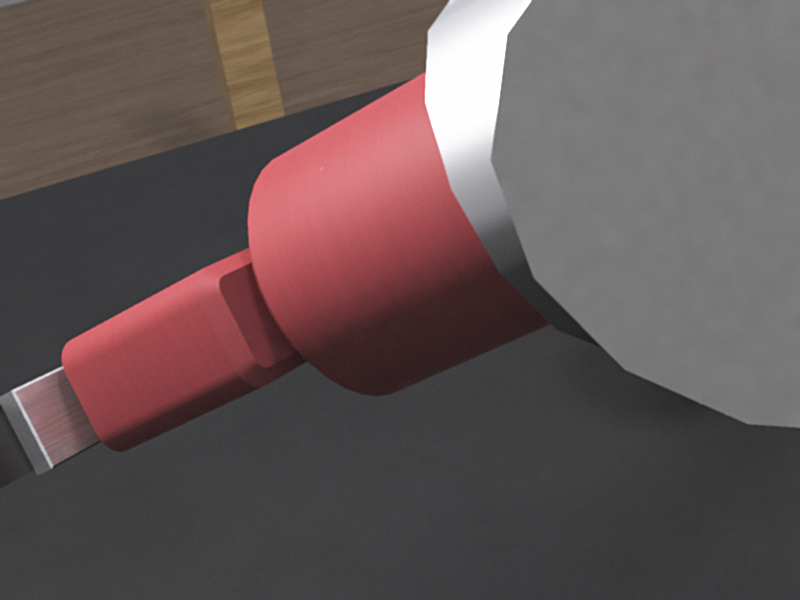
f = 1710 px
### How far does the camera sit from the spot at pixel x=297, y=331, in inches? Roughly is fine. Tell me briefly.
Roughly 15 inches.

### How far is the spot at pixel x=162, y=393 from where the picture was taken, in inches? Roughly is fine. Tell me briefly.
I'd estimate 15 inches.

### Check whether the distance from the camera to the spot at pixel x=500, y=275 is below 24 inches.
yes

### More than 20 inches between the camera and the spot at pixel x=356, y=325?
no

### Is the spot at pixel x=1, y=517 nearer the camera than the spot at pixel x=3, y=261, or is it the reverse? Tell me briefly.
The spot at pixel x=1, y=517 is closer to the camera.

### How far is the spot at pixel x=730, y=370 from me, looking through this camera, in inches? Roughly is fine. Tell me briefly.
12 inches or so.

